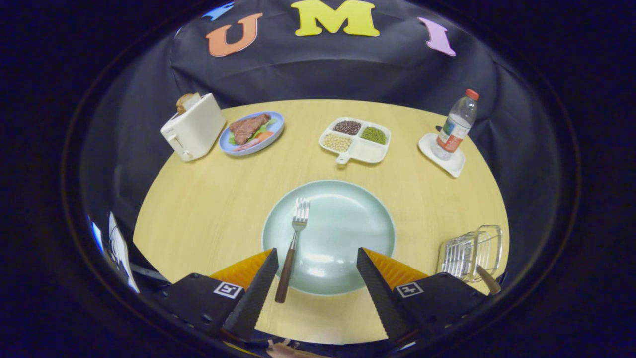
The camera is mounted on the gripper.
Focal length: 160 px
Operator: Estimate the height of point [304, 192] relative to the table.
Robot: 1.8 centimetres
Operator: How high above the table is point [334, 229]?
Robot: 0.0 centimetres
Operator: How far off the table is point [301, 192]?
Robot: 2.0 centimetres
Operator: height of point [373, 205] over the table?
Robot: 2.0 centimetres
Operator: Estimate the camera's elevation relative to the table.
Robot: 26.0 centimetres
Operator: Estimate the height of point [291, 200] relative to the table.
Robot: 1.8 centimetres
